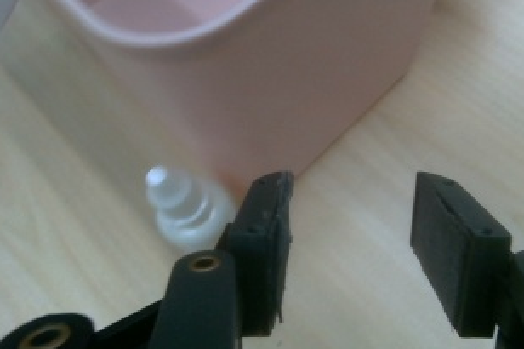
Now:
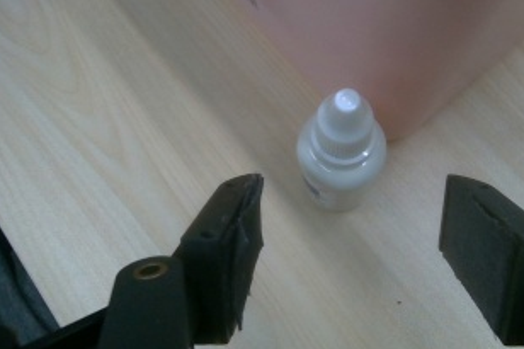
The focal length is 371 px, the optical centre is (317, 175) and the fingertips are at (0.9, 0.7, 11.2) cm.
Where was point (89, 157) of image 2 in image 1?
[6, 242]
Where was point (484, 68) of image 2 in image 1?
[339, 131]
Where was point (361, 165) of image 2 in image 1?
[204, 222]
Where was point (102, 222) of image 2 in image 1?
[14, 299]
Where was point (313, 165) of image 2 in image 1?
[166, 230]
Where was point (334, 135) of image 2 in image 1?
[162, 202]
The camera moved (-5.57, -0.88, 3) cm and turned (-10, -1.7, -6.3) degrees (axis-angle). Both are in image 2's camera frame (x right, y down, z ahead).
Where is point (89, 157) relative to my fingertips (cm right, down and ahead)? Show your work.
Same point in image 1: (6, 242)
Lens distortion: small
Without the rotation = (6, 242) rotated by (10, 1.7, 6.3) degrees = (25, 143)
Disparity in x = 25 - 89 = -64 px
Pixels from centre = 25 - 317 = -292 px
Depth = (focal length × move right - pixels from centre × move ahead) / disparity = (371 × (-5.57) - (-292) × 3) / (-64) = (-2066.47 - (-876)) / (-64) = -1190.47 / (-64) = 18.6 cm
Right of the camera ≈ -11.6 cm
Down from the camera ≈ -0.9 cm
Offset = (right, down, depth) - fingertips = (-11.6, -0.9, 18.6) - (0.9, 0.7, 11.2) = (-12.5, -1.6, 7.4) cm
Between the fingers? no
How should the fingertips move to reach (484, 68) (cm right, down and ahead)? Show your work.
Same point in image 1: (339, 131)
Lens distortion: small
Without the rotation = (339, 131) rotated by (10, 1.7, 6.3) degrees = (360, 67)
Disparity in x = 360 - 484 = -124 px
Pixels from centre = 360 - 317 = 43 px
Depth = (focal length × move right - pixels from centre × move ahead) / disparity = (371 × (-5.57) - 43 × 3) / (-124) = (-2066.47 - 129) / (-124) = -2195.47 / (-124) = 17.7 cm
Right of the camera = (x - centre x) × depth / focal length = (484 - 317) × 17.7 / 371 = 8.0 cm
Down from the camera = (y - centre y) × depth / focal length = (68 - 175) × 17.7 / 371 = -5.1 cm
Offset = (right, down, depth) - fingertips = (8.0, -5.1, 17.7) - (0.9, 0.7, 11.2) = (7.1, -5.8, 6.5) cm
Between the fingers? no
